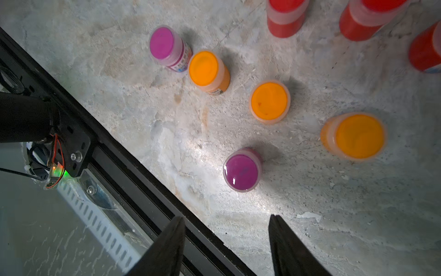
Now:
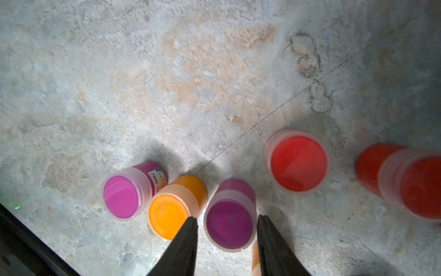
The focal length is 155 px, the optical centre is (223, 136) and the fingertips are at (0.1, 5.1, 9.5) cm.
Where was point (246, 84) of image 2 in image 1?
out of view
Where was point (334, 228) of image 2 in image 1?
[320, 77]
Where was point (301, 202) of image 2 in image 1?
[295, 60]
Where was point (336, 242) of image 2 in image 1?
[322, 89]
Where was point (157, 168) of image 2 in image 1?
[185, 47]
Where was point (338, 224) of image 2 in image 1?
[324, 73]
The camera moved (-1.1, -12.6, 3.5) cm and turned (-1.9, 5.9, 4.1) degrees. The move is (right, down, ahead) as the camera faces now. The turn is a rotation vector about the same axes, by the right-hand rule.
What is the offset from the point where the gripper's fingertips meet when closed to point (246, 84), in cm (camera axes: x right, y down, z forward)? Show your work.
In image 1: out of view, so can't triangulate
Depth ≈ 12.0 cm
Right of the camera ≈ 1.8 cm
Down from the camera ≈ -3.8 cm
From the fingertips = (right, down, depth) - fingertips = (1.8, -3.8, 12.0) - (0.1, 5.1, 9.5) = (1.7, -8.9, 2.5) cm
Between the fingers? no
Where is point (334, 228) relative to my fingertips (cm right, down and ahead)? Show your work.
In image 1: (320, 77)
Lens distortion: small
Without the rotation = (320, 77) rotated by (1.9, -5.9, -4.1) degrees = (296, 68)
Disparity in y = 68 - 228 = -160 px
Pixels from centre = 68 - 136 = -68 px
Depth = (focal length · move down - pixels from centre · move ahead) / disparity = (155 · (-12.6) - (-68) · 3.5) / (-160) = (-1953 - (-238)) / (-160) = -1715 / (-160) = 10.7 cm
Right of the camera ≈ 7.6 cm
Down from the camera ≈ 6.0 cm
From the fingertips = (right, down, depth) - fingertips = (7.6, 6.0, 10.7) - (0.1, 5.1, 9.5) = (7.5, 0.9, 1.2) cm
Between the fingers? no
